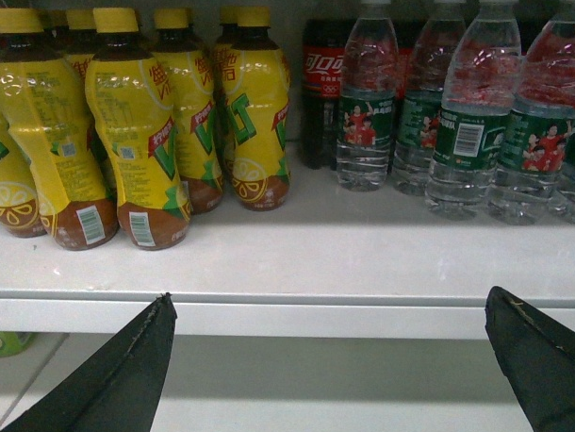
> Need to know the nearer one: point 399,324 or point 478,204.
Point 399,324.
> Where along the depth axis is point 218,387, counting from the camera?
0.519 m from the camera.
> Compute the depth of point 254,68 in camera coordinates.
0.354 m or so.
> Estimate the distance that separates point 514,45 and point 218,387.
approx 0.526 m
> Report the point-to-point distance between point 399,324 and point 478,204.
Around 0.184 m, point to point.
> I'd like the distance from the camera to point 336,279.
Around 0.326 m.
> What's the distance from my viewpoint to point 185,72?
0.352 m, roughly.
